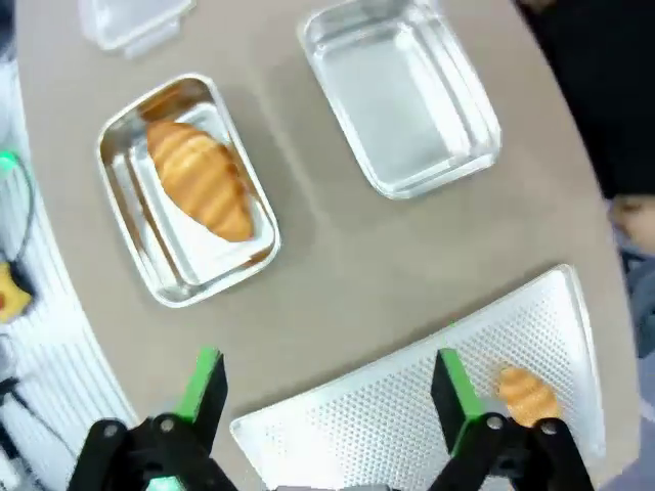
How far does the camera sit from the croissant at x=199, y=177? 299mm or so.
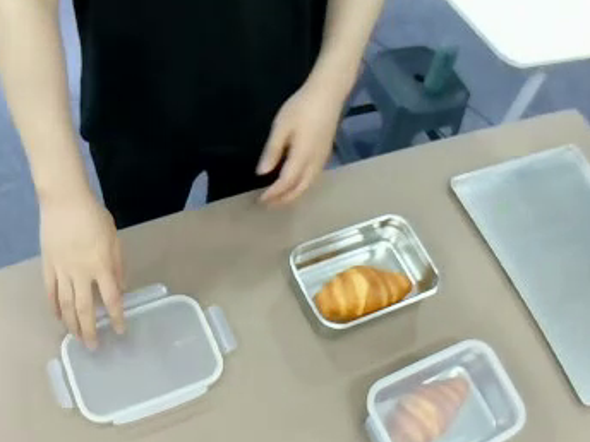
How far does the camera sit from point x=259, y=129? 927mm or so.
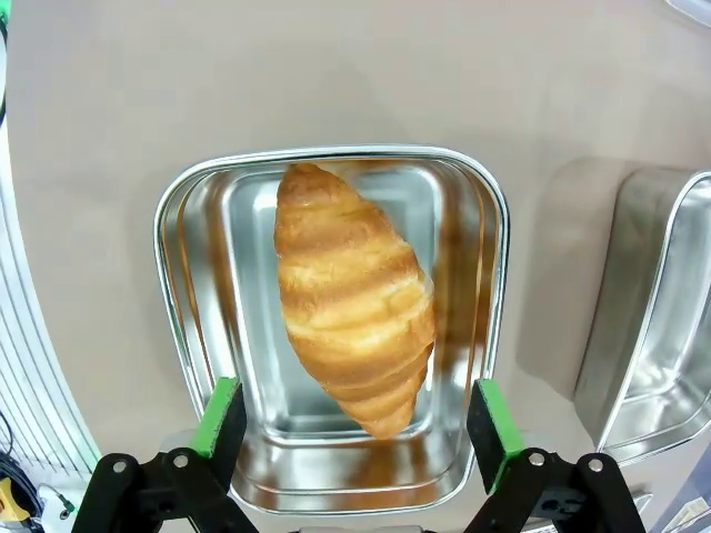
How far does the camera sit from the steel container at x=179, y=255? 147mm or so.
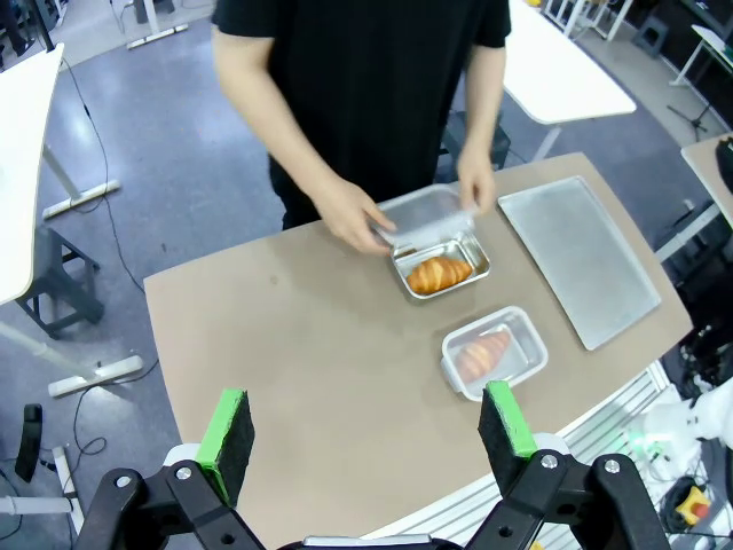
How far does the camera sit from the open steel container at x=441, y=265? 795mm or so.
